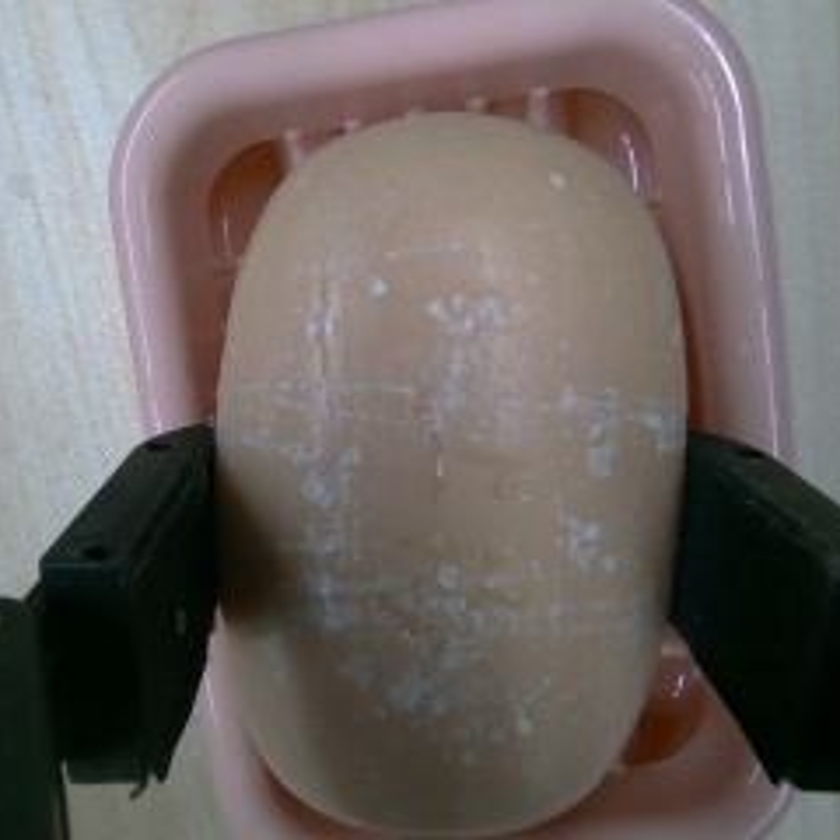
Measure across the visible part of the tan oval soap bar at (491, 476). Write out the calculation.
Physical span ≈ 5.0 cm
Edge pixels: (218, 476), (677, 476)
Span in pixels = 677 - 218 = 459 px
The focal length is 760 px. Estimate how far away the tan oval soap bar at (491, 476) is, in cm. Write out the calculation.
Depth = focal length · physical span / span in pixels = 760 · 5.0 / 459 = 8.3 cm
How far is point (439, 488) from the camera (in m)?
0.076
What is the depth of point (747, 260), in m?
0.098
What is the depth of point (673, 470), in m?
0.084
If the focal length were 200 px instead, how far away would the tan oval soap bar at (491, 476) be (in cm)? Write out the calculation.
Depth = focal length · physical span / span in pixels = 200 · 5.0 / 459 = 2.2 cm
